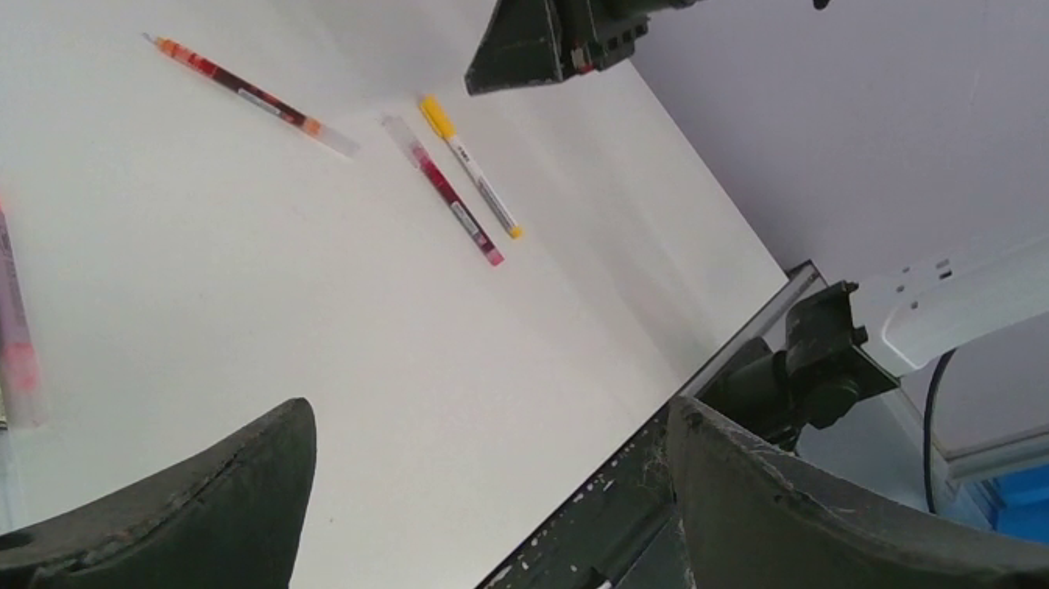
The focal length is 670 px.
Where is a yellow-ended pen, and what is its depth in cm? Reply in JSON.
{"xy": [432, 111], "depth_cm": 55.8}
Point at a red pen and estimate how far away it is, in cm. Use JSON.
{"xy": [395, 126], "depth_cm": 53.2}
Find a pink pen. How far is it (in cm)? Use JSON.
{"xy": [19, 365], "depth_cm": 31.5}
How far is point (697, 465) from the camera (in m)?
0.12
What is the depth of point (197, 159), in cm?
42.2
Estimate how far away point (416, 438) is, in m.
0.42
